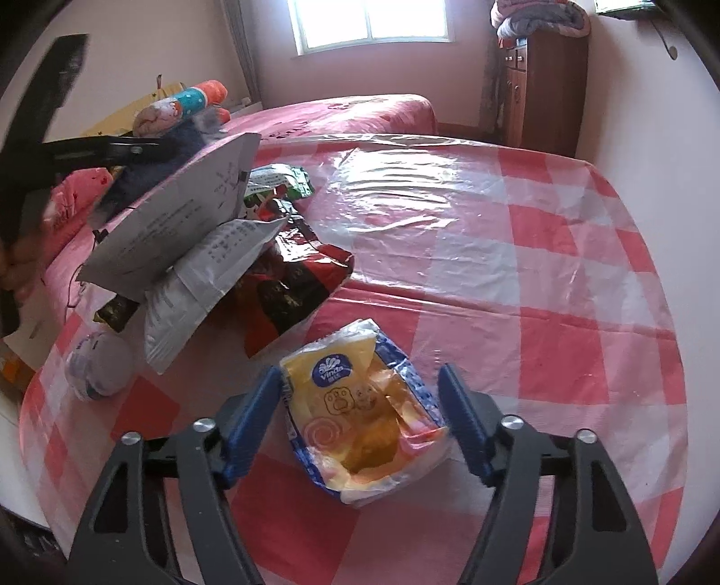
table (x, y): (517,279)
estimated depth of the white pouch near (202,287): 109 mm.
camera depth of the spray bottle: Can't see any spray bottle.
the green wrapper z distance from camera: 222 mm.
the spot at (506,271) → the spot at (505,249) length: 21 mm.
